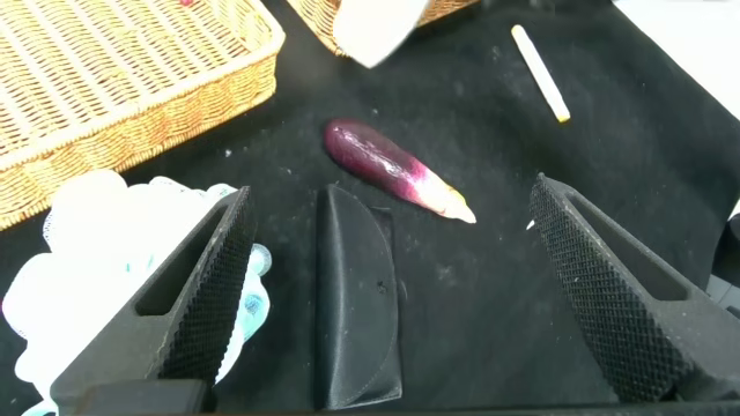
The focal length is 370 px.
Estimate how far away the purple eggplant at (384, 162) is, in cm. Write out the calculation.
True size ≈ 15.4 cm
Endpoints: (326, 132), (466, 205)
Size in the image = √((466 − 326)² + (205 − 132)²) = 158 px
Distance = focal length × true size ÷ size in the image = 370 × 15.4 ÷ 158 = 36.1 cm
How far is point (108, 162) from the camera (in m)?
0.287
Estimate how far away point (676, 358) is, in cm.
6.9
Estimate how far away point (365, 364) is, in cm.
26.7
